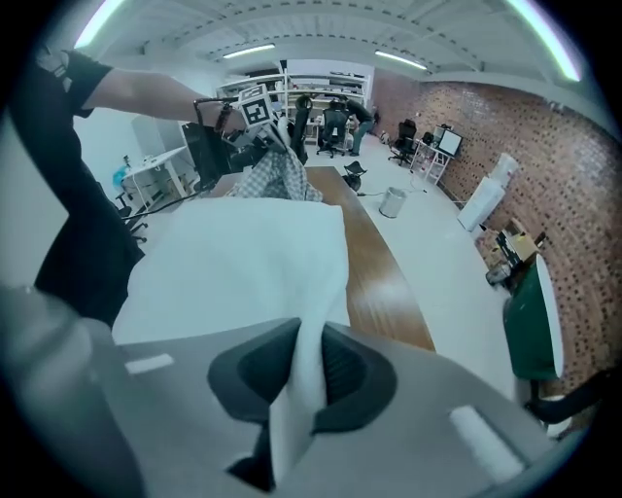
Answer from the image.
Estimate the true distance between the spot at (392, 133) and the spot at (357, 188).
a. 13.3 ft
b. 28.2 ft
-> a. 13.3 ft
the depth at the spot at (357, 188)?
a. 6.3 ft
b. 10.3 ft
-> a. 6.3 ft
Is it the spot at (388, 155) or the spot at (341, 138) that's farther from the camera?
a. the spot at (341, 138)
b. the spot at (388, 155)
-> b. the spot at (388, 155)
